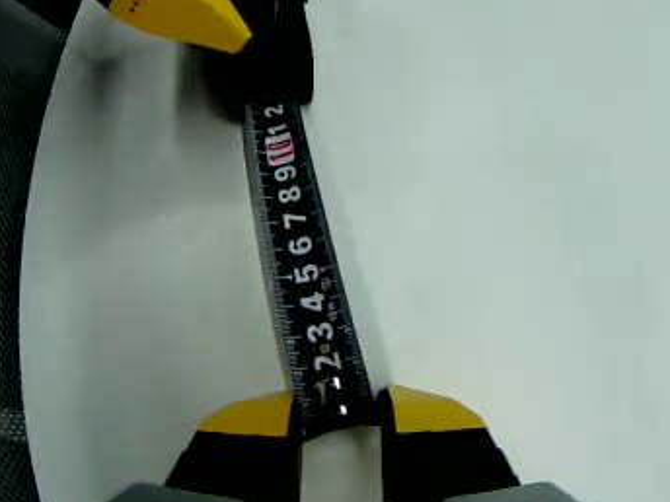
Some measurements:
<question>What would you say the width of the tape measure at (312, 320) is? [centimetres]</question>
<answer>My estimate is 2.4 centimetres.</answer>
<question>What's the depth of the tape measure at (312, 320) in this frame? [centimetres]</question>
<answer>That's 12.5 centimetres.</answer>
